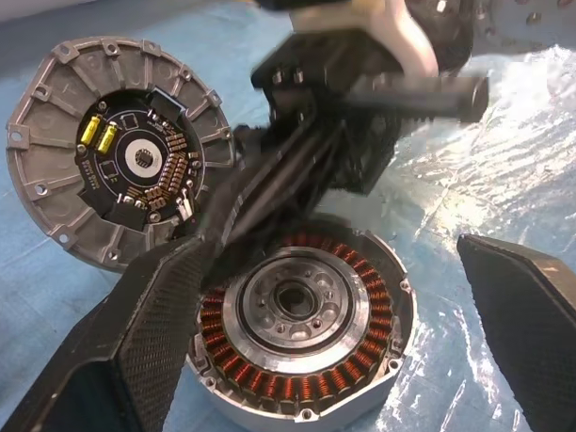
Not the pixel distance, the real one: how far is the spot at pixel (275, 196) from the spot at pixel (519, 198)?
192 mm.

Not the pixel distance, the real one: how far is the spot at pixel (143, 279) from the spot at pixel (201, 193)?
96 mm.

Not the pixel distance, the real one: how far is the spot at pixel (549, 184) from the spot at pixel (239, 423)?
239 mm.

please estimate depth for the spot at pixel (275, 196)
116 mm.

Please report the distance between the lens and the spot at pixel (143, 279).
74 mm.

